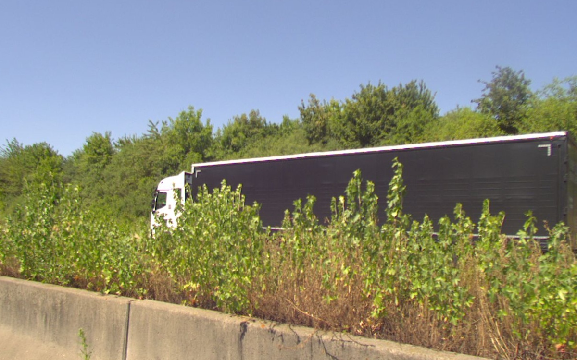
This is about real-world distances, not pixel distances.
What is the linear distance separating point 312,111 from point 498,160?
2241cm

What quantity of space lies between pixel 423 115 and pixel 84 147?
41517mm

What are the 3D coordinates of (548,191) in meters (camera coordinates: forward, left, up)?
(12.52, -6.44, -0.30)

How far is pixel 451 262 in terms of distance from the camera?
9.04ft

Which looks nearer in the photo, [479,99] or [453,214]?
[453,214]

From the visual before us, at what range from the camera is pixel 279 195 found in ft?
57.2

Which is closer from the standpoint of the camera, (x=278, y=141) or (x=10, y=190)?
(x=278, y=141)

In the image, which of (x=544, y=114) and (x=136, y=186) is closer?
(x=544, y=114)

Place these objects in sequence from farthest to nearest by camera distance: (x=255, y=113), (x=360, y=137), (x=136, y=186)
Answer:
(x=255, y=113) → (x=136, y=186) → (x=360, y=137)

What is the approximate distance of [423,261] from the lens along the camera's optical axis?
2.93 m

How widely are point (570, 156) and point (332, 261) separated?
1076 cm

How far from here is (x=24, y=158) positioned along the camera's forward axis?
58896 mm

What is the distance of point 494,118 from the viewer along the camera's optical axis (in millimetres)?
26403

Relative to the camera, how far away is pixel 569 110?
2473cm

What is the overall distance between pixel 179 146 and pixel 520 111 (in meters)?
29.3

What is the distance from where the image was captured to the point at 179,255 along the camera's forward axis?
416 cm

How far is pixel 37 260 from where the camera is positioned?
4.64m

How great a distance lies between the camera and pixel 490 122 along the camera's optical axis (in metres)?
25.9

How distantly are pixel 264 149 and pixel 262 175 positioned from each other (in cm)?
1988

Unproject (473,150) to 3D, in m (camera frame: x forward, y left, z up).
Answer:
(13.66, -5.03, 0.77)

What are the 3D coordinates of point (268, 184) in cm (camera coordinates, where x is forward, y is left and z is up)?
(1775, 79, -15)

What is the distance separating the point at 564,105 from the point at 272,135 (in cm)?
2586

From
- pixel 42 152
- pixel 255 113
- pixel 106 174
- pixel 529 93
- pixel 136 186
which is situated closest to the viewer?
pixel 529 93
